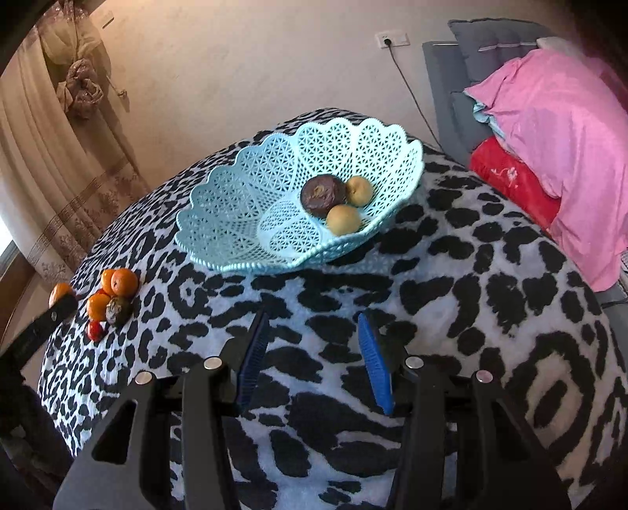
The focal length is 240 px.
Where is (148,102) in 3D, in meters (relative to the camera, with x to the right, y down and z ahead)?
(-0.844, -0.802, 0.839)

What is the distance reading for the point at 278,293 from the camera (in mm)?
176

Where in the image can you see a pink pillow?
[557,130]

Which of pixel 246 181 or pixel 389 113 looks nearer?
pixel 246 181

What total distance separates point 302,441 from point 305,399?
0.084ft

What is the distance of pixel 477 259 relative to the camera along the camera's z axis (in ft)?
0.46

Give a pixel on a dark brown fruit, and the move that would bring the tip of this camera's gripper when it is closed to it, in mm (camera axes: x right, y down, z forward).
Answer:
[322, 195], offset (8, -88, 66)

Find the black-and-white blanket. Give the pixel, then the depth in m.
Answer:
[432,275], 0.144 m

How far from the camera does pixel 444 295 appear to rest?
0.431 feet

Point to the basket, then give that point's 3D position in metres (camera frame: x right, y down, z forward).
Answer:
(235, 184), at (-0.086, -0.083, 0.257)

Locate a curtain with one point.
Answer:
(46, 157)

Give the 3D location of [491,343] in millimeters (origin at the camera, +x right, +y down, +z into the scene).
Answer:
(99, 47, 99)

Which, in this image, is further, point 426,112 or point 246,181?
point 426,112

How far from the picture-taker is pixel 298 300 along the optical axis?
6.54 inches

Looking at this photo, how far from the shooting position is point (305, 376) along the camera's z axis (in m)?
0.13

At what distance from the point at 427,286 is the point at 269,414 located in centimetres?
12.4

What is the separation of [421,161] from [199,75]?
122.3 centimetres

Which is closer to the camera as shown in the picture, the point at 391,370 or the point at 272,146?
the point at 391,370

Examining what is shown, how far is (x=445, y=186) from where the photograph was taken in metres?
0.20

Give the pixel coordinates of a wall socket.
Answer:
[395,38]

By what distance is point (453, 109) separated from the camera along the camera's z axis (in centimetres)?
89.7

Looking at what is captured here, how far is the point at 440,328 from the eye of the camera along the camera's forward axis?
0.12 m

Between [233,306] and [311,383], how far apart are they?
9.0cm
